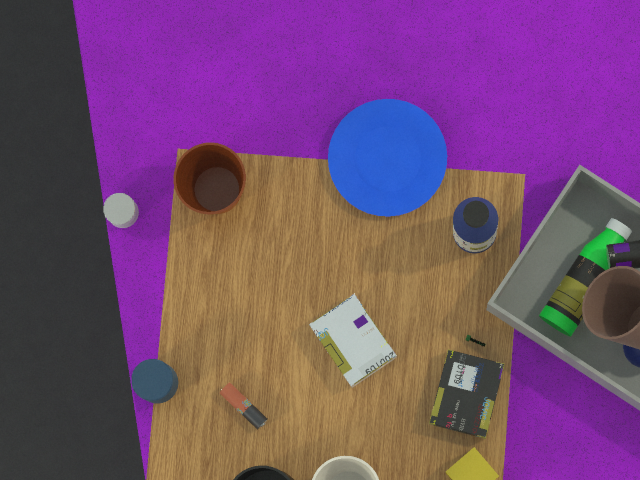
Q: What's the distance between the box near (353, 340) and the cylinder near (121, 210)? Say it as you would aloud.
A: thirty-three centimetres
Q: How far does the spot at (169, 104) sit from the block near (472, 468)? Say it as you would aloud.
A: fifty-nine centimetres
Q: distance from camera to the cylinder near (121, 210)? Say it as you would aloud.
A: two hundred sixty-nine centimetres
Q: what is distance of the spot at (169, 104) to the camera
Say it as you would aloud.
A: two hundred seventy-four centimetres
